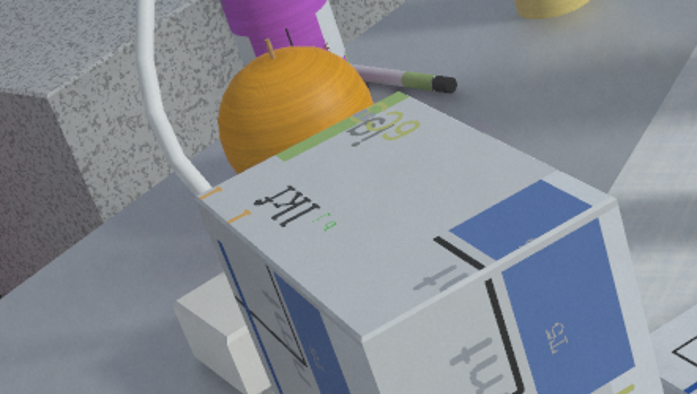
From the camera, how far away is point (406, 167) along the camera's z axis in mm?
340

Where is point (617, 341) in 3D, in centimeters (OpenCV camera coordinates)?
(6.1, 3.3, 31.3)

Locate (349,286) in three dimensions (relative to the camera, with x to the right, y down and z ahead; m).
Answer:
(0.000, 0.019, 0.300)

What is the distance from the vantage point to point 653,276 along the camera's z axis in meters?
0.55

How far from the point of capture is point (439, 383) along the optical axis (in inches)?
11.56

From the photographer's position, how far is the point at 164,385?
0.59 m

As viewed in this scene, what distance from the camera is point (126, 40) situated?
177.7cm

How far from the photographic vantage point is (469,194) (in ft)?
1.05

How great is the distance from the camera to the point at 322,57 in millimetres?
675

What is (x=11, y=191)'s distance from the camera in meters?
1.92

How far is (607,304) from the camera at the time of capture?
30.8 centimetres

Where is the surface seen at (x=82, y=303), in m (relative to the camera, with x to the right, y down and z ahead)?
(-0.132, 0.053, 0.676)
